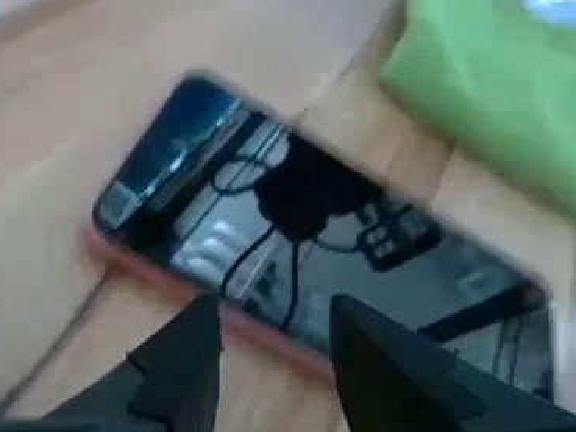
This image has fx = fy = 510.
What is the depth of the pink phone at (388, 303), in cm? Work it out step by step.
Actual size ~ 14.8 cm
Endpoints: (131, 151), (546, 397)
Size in the image = sqrt((546 - 131)**2 + (397 - 151)**2) = 482 px
Distance from the camera = focal length * actual size / size in the image = 510 * 14.8 / 482 = 15.7 cm
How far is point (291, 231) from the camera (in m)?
0.151
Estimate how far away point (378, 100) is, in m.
0.215
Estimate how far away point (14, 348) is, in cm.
11.4
